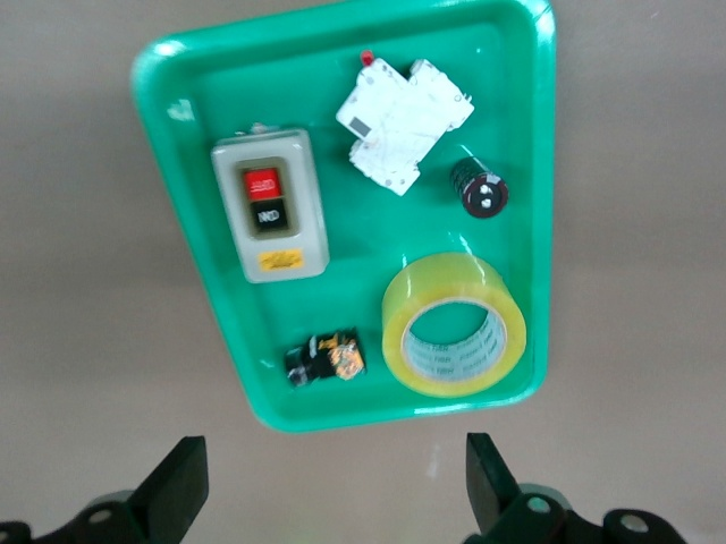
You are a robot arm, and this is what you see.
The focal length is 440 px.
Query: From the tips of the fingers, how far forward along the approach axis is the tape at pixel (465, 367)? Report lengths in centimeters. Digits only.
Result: 20.2
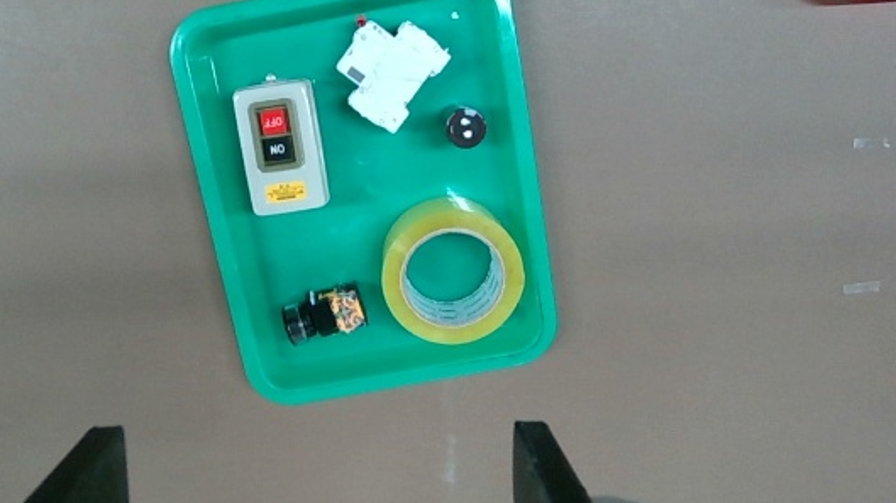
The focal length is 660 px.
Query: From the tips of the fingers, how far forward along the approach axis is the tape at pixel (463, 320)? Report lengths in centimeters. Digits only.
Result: 35.6
